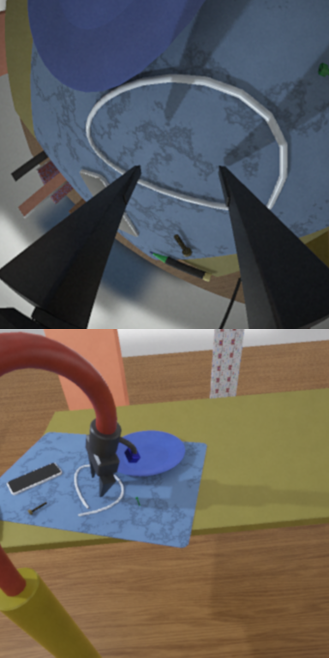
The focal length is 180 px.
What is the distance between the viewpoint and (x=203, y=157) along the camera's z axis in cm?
14.4

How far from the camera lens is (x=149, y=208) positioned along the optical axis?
24.5cm

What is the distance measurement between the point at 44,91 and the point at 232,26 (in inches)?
11.21

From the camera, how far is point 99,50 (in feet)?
0.392

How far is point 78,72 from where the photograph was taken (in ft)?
0.448

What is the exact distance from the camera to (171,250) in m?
0.314

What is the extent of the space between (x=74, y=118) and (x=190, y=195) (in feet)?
0.578

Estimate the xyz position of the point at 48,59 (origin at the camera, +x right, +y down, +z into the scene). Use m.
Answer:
(-0.133, -0.106, 0.148)

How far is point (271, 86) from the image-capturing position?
0.085 metres

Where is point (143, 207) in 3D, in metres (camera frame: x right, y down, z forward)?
(-0.030, 0.061, 0.253)

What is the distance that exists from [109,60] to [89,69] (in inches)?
1.09

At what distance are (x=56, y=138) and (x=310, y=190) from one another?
0.374 metres

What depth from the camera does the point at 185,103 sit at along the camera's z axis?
0.404 ft

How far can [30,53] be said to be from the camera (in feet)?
0.692

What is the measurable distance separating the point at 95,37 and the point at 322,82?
17.2 cm

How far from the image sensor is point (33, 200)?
1275mm

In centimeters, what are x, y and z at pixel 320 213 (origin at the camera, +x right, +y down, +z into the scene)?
(13.3, 5.1, 11.5)
